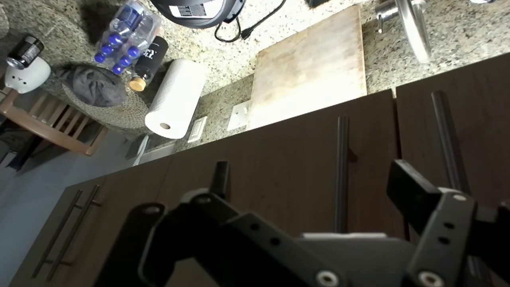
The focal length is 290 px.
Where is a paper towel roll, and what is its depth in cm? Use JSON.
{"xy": [169, 116], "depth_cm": 105.0}
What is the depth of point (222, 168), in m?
0.142
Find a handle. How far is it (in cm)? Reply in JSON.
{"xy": [57, 262], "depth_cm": 59.0}
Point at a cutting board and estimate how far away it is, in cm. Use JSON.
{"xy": [308, 78], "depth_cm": 85.1}
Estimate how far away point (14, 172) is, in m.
3.294
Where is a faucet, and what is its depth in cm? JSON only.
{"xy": [416, 38], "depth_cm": 54.3}
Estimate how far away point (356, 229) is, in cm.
27.5
